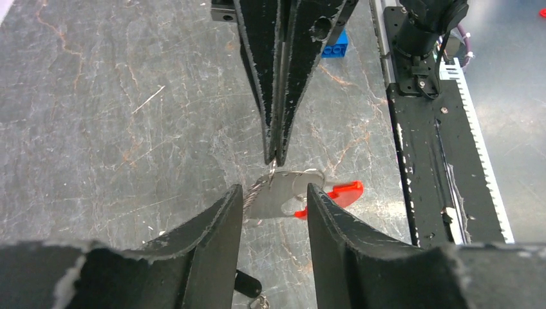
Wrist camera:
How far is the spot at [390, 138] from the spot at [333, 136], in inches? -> 3.4
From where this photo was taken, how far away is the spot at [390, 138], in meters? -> 0.423
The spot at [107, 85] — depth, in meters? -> 0.463
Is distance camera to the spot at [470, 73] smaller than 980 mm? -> Yes
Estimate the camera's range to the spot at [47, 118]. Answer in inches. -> 17.3
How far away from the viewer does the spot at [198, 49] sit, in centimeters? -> 49.3
